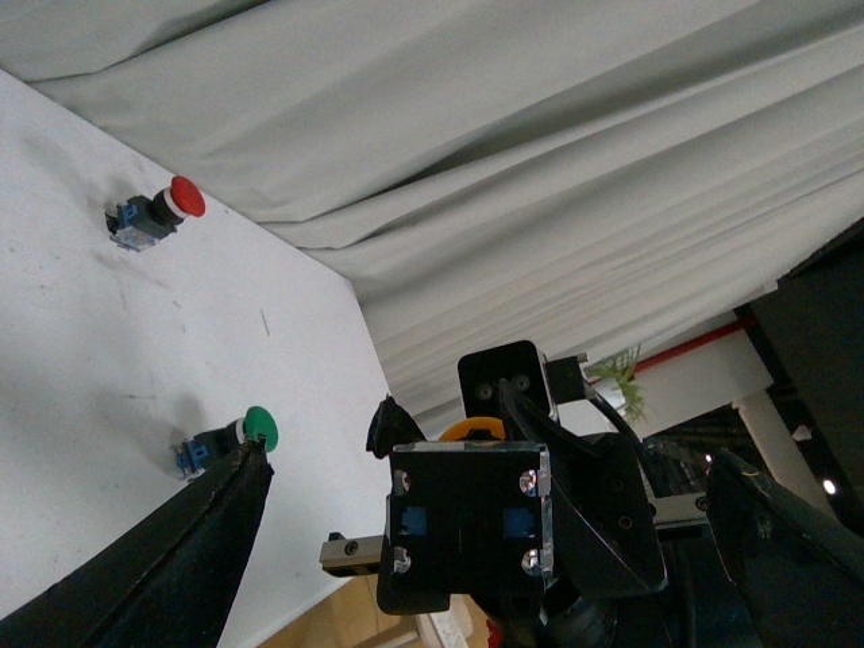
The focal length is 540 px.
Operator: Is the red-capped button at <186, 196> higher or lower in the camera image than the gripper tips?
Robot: higher
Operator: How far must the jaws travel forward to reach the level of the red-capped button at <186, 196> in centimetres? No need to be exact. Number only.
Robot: 38
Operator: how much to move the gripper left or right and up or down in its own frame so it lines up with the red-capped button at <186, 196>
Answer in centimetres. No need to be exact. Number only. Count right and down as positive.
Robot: -22, 6
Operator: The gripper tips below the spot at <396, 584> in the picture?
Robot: no
